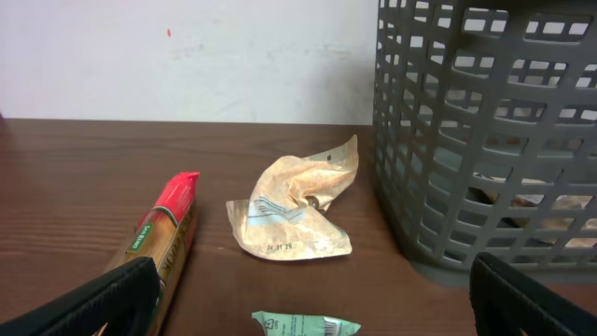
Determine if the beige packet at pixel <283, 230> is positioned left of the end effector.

yes

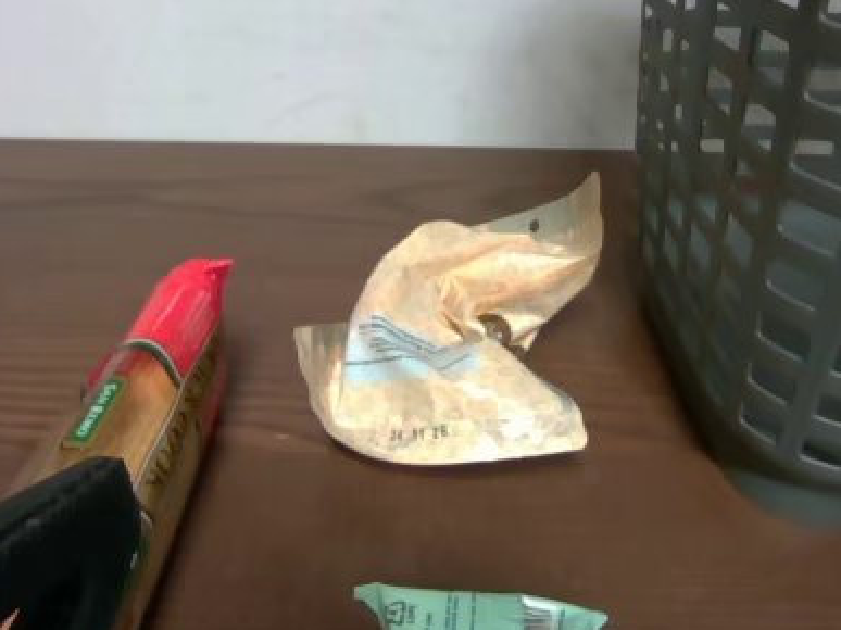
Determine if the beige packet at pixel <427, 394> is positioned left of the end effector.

yes

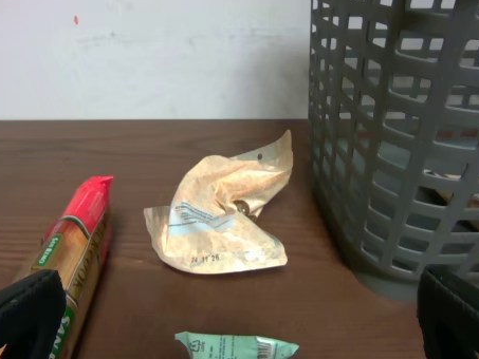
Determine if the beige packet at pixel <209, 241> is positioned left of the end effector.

yes

